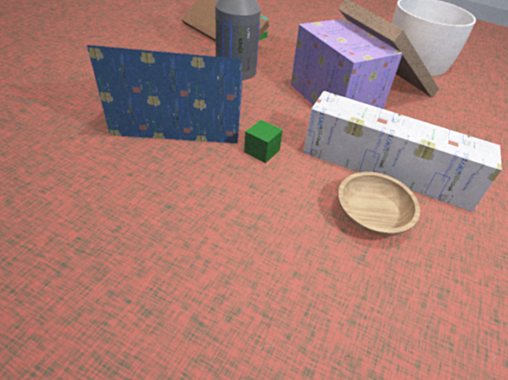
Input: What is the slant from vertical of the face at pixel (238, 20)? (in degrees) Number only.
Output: 0
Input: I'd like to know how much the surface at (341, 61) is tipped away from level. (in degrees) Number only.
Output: 89
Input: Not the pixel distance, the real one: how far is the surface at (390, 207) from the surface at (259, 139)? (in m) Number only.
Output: 0.165
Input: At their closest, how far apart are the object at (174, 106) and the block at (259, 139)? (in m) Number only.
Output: 0.016
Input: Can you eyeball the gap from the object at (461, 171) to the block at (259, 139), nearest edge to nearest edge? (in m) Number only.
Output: 0.029
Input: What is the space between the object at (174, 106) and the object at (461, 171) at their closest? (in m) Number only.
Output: 0.082
